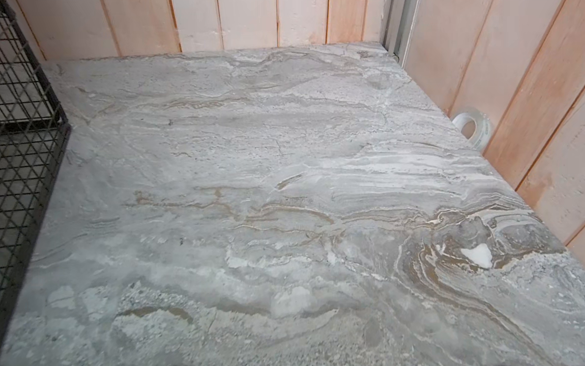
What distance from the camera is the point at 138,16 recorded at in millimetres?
412

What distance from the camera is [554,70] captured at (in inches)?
10.06

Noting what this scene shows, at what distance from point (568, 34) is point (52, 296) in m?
0.398

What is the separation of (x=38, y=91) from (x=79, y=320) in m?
0.223

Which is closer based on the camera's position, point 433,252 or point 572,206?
point 433,252

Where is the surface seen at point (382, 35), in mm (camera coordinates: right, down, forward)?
(136, -201, 478)

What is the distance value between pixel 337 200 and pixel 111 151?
7.25 inches

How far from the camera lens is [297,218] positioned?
0.794 ft

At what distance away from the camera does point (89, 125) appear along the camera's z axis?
0.316 m

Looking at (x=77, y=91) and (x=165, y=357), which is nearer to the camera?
(x=165, y=357)

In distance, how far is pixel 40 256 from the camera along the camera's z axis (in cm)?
22.4

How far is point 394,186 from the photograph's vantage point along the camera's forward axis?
10.45 inches

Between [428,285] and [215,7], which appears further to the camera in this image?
[215,7]

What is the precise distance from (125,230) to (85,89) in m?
0.181

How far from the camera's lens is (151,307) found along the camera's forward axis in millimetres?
197

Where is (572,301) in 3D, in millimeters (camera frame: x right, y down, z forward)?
(188, 74, 190)

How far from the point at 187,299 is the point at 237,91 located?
0.711ft

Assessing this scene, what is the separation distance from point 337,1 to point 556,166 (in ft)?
1.076

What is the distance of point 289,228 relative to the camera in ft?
0.772

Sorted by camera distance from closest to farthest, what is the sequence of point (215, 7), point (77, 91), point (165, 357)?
point (165, 357) → point (77, 91) → point (215, 7)

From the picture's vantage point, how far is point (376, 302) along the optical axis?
0.194 meters

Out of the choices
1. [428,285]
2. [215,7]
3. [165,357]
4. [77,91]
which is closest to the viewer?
[165,357]

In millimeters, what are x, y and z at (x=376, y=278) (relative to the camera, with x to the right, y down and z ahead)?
(55, 58, 206)
